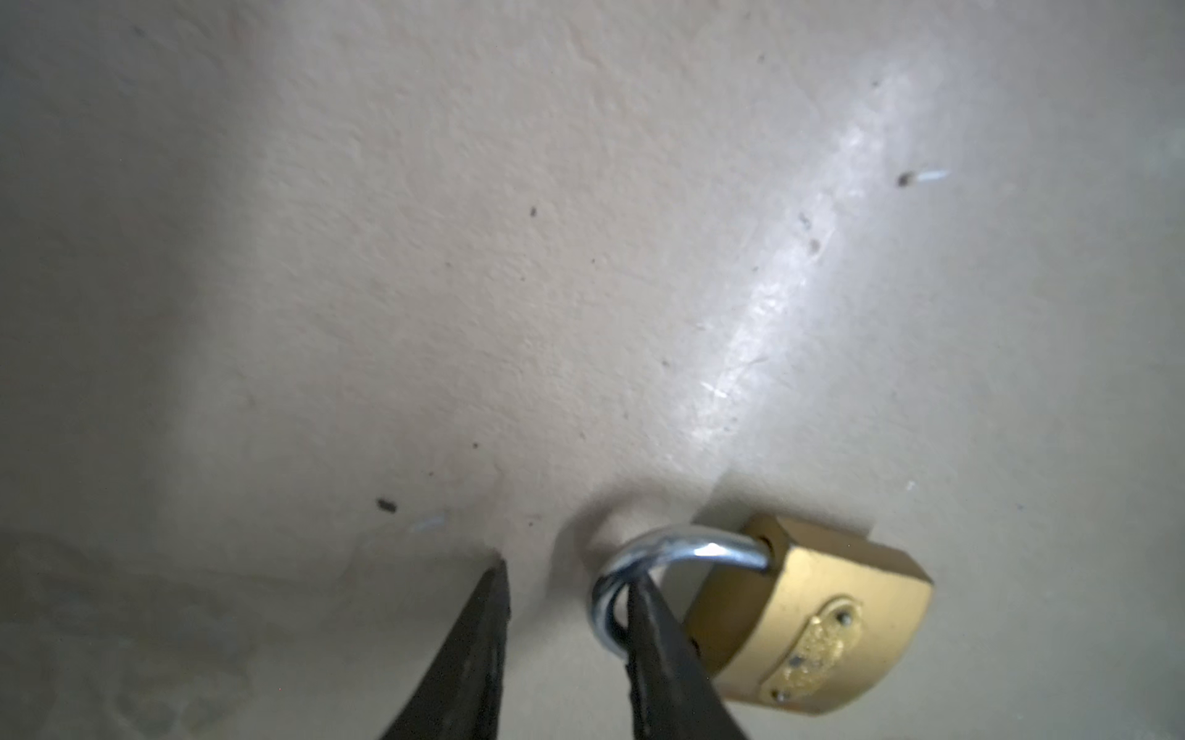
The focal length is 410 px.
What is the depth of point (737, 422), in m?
0.09
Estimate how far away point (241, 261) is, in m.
0.07
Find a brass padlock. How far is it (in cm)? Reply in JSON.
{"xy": [800, 633], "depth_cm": 8.8}
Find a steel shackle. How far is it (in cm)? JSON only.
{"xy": [668, 546], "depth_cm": 8.5}
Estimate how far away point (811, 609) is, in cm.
8.6
